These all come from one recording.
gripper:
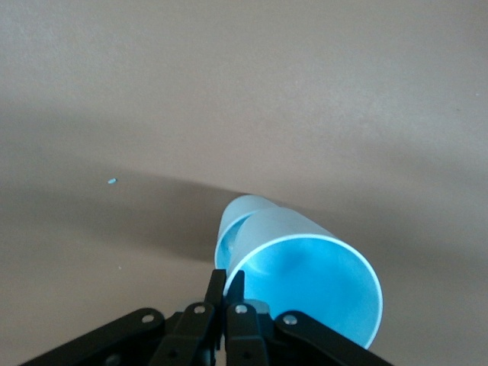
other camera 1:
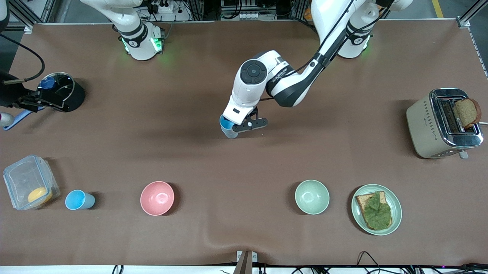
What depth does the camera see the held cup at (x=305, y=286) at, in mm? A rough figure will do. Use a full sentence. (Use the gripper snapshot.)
The camera's distance to the held cup at (x=305, y=286) comes out to 198 millimeters.
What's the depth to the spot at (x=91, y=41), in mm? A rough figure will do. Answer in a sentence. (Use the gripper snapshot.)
The picture puts the spot at (x=91, y=41) at a depth of 247 millimeters.
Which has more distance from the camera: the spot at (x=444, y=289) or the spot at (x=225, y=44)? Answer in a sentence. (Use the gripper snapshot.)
From the camera's viewpoint, the farther of the spot at (x=225, y=44) and the spot at (x=444, y=289) is the spot at (x=444, y=289).
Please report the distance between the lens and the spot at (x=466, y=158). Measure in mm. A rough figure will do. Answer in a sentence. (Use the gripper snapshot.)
The spot at (x=466, y=158) appears at a camera distance of 317 millimeters.
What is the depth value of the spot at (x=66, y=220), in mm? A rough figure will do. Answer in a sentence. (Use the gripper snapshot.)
The camera sees the spot at (x=66, y=220) at a depth of 278 millimeters.
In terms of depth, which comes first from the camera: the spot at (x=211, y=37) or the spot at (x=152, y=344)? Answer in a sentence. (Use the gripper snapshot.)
Measured from the camera, the closer of the spot at (x=211, y=37) and the spot at (x=152, y=344) is the spot at (x=152, y=344).
